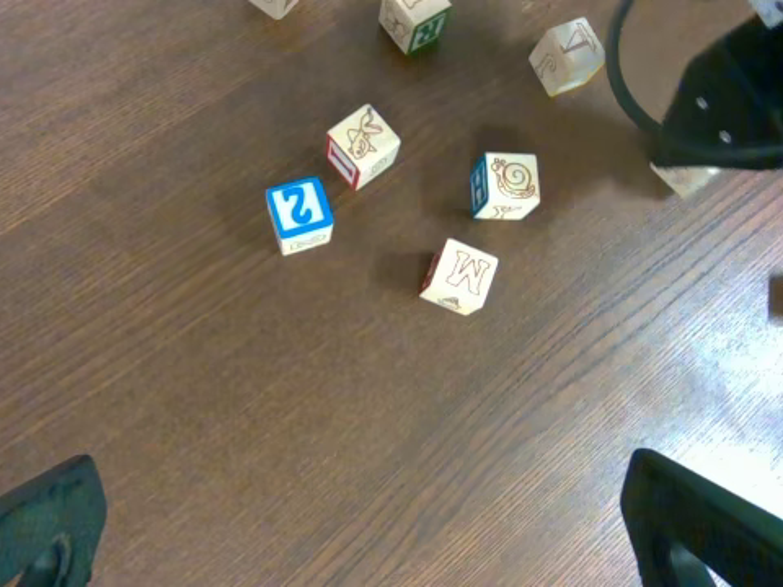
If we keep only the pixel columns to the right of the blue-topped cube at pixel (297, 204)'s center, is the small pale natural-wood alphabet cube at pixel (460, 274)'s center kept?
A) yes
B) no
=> A
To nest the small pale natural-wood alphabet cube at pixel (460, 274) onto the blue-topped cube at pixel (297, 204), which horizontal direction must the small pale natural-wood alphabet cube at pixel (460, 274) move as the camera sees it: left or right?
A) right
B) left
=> B
